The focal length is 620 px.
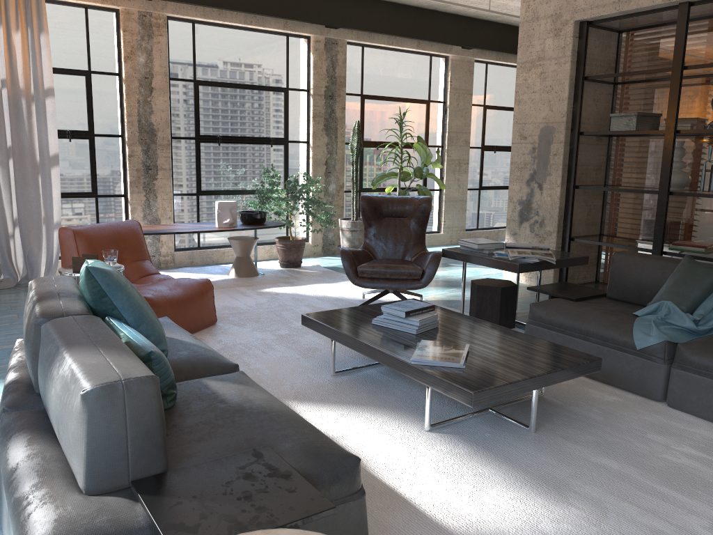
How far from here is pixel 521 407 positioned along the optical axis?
10.6 feet

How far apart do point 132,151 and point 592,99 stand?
4728 mm

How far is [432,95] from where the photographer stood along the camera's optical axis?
873 cm

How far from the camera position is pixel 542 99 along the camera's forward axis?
611 cm

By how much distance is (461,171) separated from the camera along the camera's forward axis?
30.2 feet

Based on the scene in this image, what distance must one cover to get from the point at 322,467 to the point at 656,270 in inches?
115

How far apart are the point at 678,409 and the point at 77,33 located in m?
6.13

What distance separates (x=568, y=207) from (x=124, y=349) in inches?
199

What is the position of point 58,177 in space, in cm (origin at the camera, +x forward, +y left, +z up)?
(600, 289, 88)

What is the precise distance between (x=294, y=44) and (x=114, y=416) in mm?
6548

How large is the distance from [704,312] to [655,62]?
339 centimetres

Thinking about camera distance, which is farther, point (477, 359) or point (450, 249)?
point (450, 249)

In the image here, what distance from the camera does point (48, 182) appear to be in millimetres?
5925

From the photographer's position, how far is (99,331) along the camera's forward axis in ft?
6.95

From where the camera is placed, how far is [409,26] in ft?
26.2

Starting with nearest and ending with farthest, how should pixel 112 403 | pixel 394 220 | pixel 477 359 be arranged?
pixel 112 403 → pixel 477 359 → pixel 394 220

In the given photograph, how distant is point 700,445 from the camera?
286 cm

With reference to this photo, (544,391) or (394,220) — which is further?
(394,220)

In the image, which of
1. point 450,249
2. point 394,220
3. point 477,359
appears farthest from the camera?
point 394,220

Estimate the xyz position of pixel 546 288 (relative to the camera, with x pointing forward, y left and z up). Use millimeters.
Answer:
(4384, -1352, -151)

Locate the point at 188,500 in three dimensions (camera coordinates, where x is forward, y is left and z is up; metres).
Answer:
(1.63, 0.45, -0.62)

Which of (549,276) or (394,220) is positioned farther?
(549,276)

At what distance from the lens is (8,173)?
5.72 m
